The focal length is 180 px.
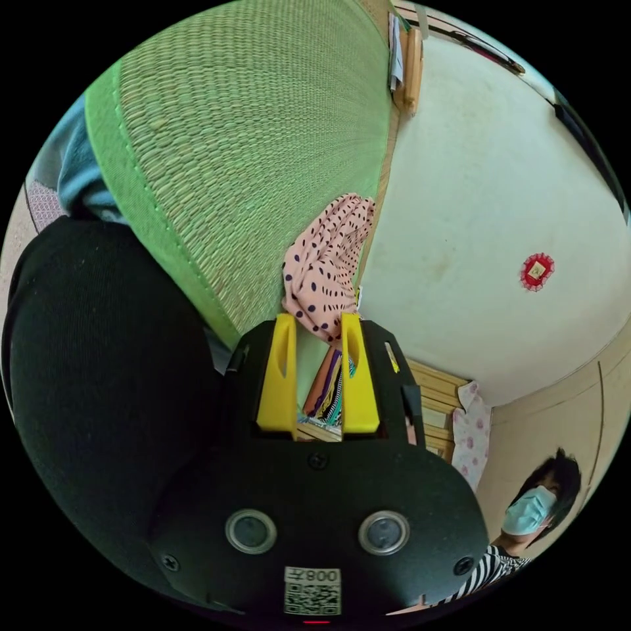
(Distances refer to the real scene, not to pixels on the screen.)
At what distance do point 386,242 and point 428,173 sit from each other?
45.5 cm

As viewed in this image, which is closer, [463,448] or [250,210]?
[250,210]

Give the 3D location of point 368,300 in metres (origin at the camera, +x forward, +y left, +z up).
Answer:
(1.424, -0.392, 0.165)

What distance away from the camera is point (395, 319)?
1468 millimetres

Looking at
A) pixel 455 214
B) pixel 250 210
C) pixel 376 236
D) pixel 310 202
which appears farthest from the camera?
pixel 376 236

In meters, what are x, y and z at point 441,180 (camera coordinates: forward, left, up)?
(0.577, -0.554, 0.637)

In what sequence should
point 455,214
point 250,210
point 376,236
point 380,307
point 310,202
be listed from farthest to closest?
point 380,307
point 376,236
point 455,214
point 310,202
point 250,210

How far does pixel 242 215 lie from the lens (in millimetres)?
110

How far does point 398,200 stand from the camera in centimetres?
75.4

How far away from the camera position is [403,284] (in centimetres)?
116.3

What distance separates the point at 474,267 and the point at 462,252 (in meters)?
0.129

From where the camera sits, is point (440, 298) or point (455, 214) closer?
point (455, 214)

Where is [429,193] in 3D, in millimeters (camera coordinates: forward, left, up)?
(654, -521, 601)

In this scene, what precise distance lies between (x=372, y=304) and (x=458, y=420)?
1.543 m

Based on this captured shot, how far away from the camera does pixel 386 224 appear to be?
890 millimetres

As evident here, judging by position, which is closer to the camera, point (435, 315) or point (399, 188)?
point (399, 188)

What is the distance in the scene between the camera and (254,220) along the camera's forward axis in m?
0.124

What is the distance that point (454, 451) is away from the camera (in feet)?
4.119

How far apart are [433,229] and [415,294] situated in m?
0.498

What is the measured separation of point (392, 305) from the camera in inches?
53.66

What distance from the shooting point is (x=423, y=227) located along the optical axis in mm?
808

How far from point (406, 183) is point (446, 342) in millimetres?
1331

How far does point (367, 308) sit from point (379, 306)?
111 millimetres
